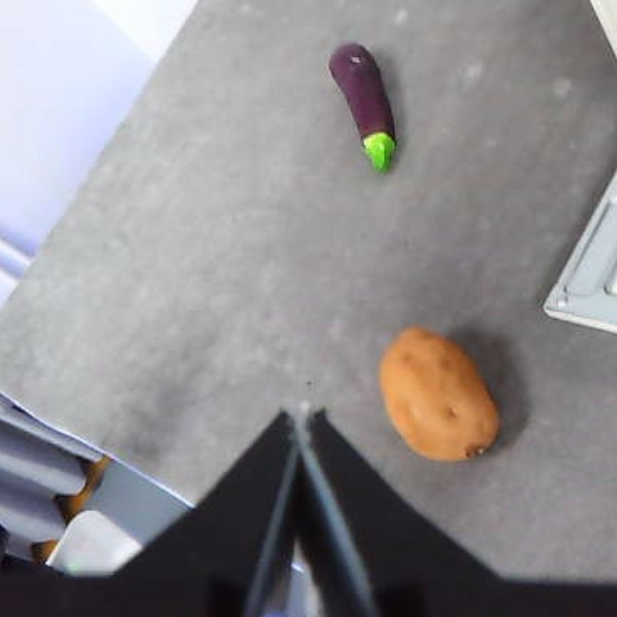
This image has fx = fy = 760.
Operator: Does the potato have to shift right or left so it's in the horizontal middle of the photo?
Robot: Left
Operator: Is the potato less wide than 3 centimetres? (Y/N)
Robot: N
